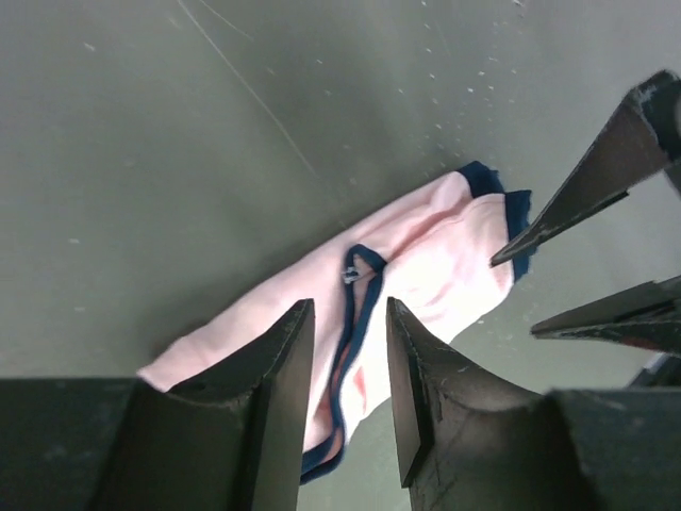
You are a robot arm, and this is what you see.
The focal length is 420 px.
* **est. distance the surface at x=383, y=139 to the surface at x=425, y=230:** 57 mm.
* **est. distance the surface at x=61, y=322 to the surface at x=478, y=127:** 249 mm.
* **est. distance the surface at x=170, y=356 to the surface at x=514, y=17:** 299 mm.
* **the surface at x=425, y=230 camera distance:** 225 mm.
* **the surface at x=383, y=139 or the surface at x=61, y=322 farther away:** The surface at x=383, y=139.
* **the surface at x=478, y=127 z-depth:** 267 mm.
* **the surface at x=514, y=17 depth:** 282 mm.
